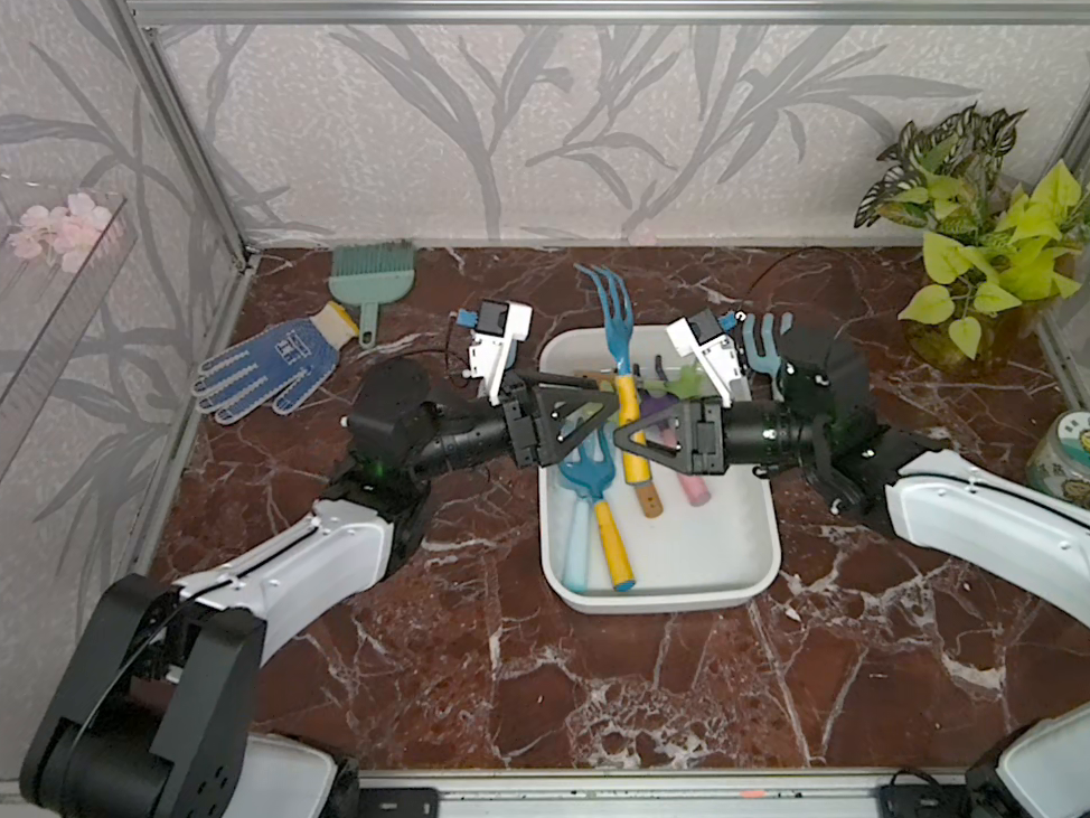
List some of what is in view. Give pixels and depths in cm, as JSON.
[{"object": "blue dotted work glove", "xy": [296, 356], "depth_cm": 109.9}, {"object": "potted green plant", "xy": [999, 248], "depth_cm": 90.2}, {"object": "pink artificial flowers", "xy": [78, 233], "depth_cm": 76.9}]
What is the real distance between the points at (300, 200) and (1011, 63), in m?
0.986
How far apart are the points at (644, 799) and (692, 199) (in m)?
0.770
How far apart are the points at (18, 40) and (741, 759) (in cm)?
99.7
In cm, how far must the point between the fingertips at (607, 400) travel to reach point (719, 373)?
10.6
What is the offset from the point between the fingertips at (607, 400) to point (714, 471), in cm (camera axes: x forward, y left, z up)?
-6.8, -8.9, -5.3
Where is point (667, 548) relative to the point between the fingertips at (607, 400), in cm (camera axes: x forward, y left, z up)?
16.6, -7.1, -18.5
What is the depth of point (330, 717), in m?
0.819
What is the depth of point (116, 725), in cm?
44.7
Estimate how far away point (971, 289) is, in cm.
92.7
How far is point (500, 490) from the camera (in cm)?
97.6
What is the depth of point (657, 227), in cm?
125.5
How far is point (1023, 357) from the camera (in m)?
1.085
